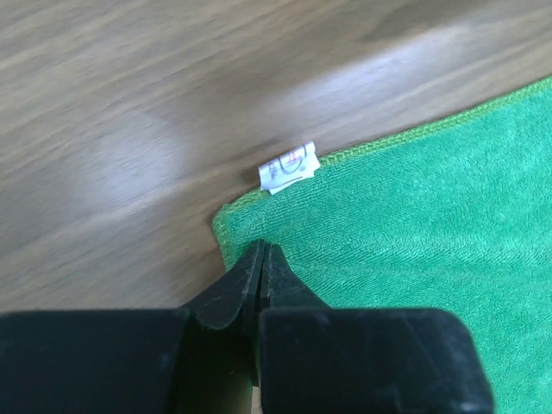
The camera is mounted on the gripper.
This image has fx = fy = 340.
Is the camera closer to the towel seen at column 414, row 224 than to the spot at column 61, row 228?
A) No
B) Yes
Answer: A)
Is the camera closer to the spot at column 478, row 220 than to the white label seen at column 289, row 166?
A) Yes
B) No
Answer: B)
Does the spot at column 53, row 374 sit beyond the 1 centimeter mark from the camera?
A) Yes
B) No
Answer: A)
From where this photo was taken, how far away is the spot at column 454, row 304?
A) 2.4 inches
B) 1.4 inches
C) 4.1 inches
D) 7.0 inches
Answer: D)
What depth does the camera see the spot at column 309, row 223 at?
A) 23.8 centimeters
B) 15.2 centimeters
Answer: B)
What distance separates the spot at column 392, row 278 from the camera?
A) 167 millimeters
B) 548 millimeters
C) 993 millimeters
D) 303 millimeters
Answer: A)
